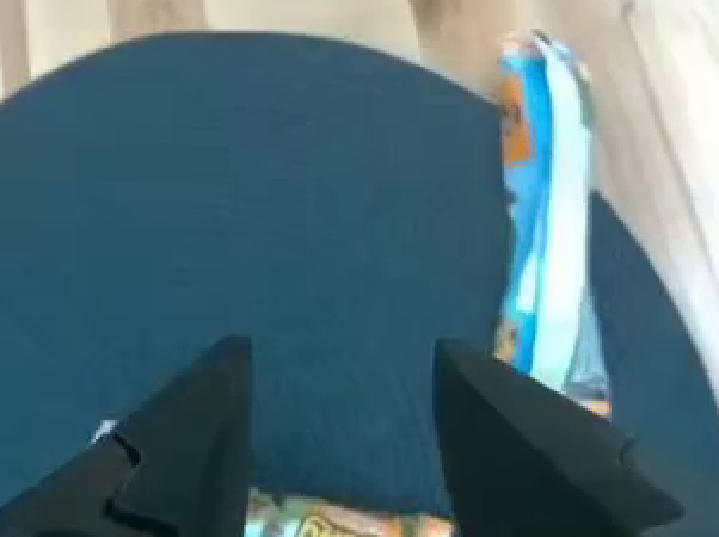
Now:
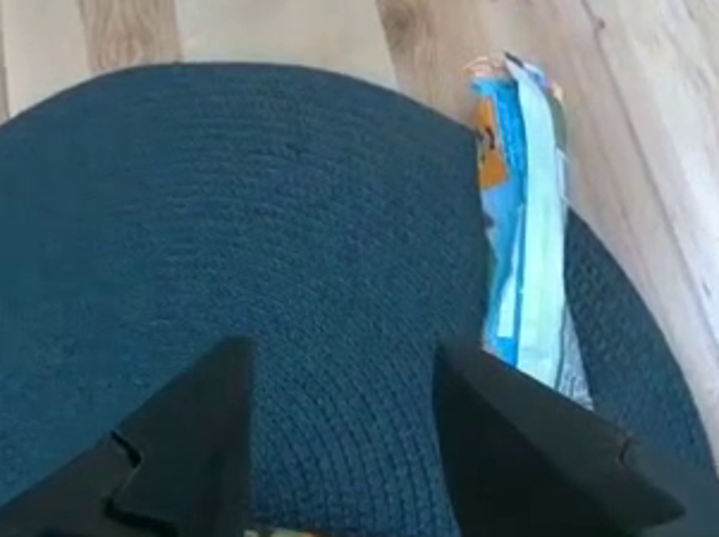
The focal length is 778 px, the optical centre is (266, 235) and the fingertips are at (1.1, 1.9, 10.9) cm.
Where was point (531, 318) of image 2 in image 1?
[551, 295]
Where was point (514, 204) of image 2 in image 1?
[538, 181]
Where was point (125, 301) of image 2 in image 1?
[144, 267]
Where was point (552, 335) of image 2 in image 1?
[572, 312]
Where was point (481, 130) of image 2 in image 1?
[507, 106]
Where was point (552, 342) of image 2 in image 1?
[571, 319]
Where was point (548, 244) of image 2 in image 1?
[570, 222]
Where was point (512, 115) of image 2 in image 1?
[539, 92]
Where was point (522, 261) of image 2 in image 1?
[543, 238]
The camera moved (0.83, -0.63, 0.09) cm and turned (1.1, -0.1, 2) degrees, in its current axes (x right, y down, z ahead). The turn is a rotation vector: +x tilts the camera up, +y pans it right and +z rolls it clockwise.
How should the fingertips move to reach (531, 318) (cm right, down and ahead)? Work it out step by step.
Match in image 1: (551, 295)
Lens distortion: small
Without the rotation = (551, 295) rotated by (-1.1, 0.1, -2) degrees = (555, 300)
Shift in x = 555 - 531 = 24 px
Pixels from centre = 555 - 266 = 289 px
Depth = (focal length * move right - pixels from centre * move ahead) / shift = (778 * 0.83 - 289 * 0.09) / 24 = (645.74 - 26.01) / 24 = 619.73 / 24 = 25.8 cm
Right of the camera = (x - centre x) * depth / focal length = (531 - 266) * 25.8 / 778 = 8.8 cm
Down from the camera = (y - centre y) * depth / focal length = (318 - 235) * 25.8 / 778 = 2.8 cm
Offset = (right, down, depth) - fingertips = (8.8, 2.8, 25.8) - (1.1, 1.9, 10.9) = (7.7, 0.9, 14.9) cm
Would the fingertips close on that exact spot? no
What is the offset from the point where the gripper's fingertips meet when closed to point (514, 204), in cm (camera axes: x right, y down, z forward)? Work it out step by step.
Match in image 1: (538, 181)
Lens distortion: small
Without the rotation = (538, 181) rotated by (-1.1, 0.1, -2) degrees = (537, 186)
Shift in x = 537 - 514 = 23 px
Pixels from centre = 537 - 266 = 271 px
Depth = (focal length * move right - pixels from centre * move ahead) / shift = (778 * 0.83 - 271 * 0.09) / 23 = (645.74 - 24.39) / 23 = 621.35 / 23 = 27.0 cm
Right of the camera = (x - centre x) * depth / focal length = (514 - 266) * 27.0 / 778 = 8.6 cm
Down from the camera = (y - centre y) * depth / focal length = (204 - 235) * 27.0 / 778 = -1.1 cm
Offset = (right, down, depth) - fingertips = (8.6, -1.1, 27.0) - (1.1, 1.9, 10.9) = (7.5, -3.0, 16.1) cm
Would the fingertips close on that exact spot? no
